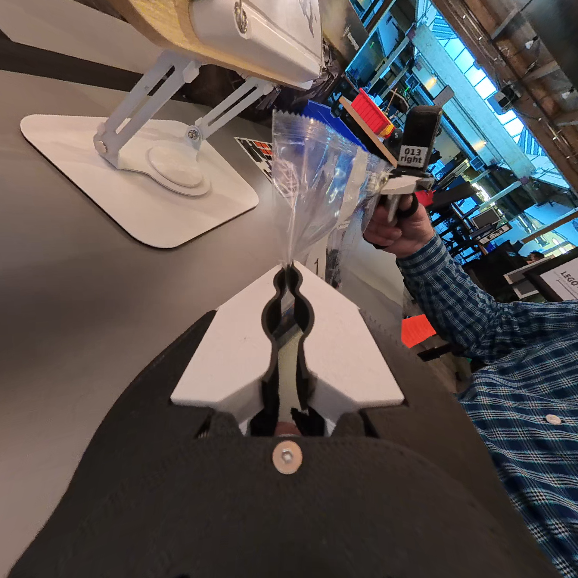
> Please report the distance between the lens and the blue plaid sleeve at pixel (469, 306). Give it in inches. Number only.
18.2
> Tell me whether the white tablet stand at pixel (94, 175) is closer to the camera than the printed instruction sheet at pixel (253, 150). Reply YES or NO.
YES
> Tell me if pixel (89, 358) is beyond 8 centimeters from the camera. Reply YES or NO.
YES
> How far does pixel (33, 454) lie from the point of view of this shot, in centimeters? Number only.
12.6
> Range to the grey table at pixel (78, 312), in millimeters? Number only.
168
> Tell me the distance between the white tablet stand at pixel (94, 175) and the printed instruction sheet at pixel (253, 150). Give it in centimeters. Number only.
32.5
